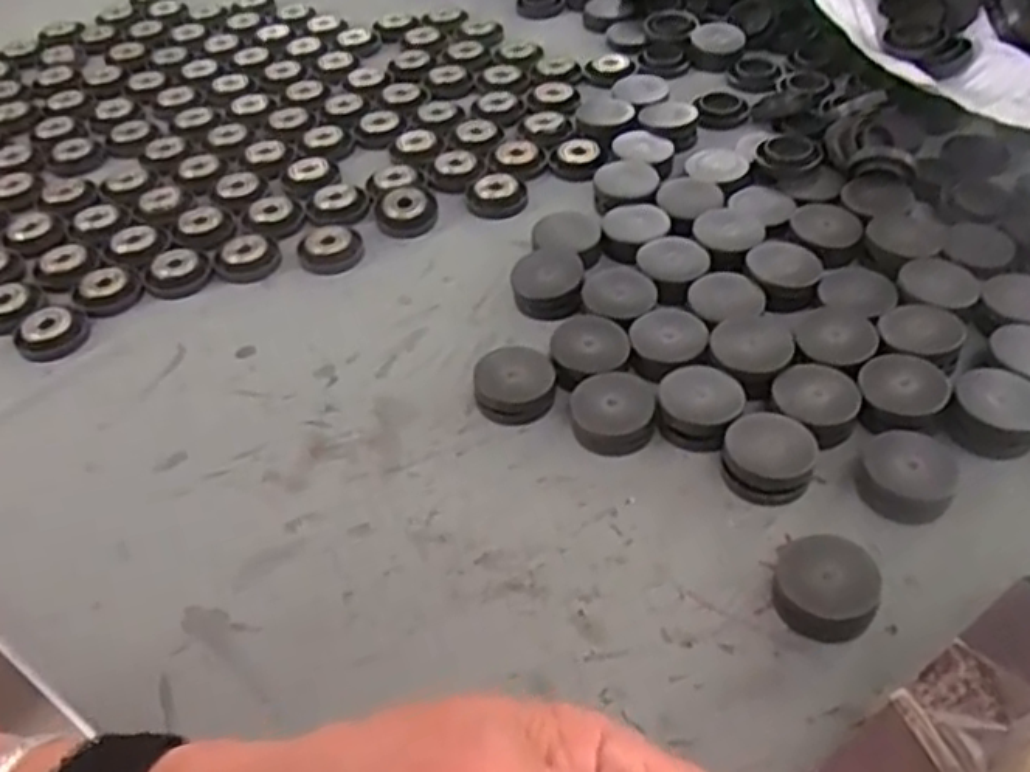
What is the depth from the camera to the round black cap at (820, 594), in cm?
30.5
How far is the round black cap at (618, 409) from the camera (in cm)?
36.7
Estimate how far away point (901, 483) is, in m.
0.331
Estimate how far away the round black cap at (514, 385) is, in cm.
38.3
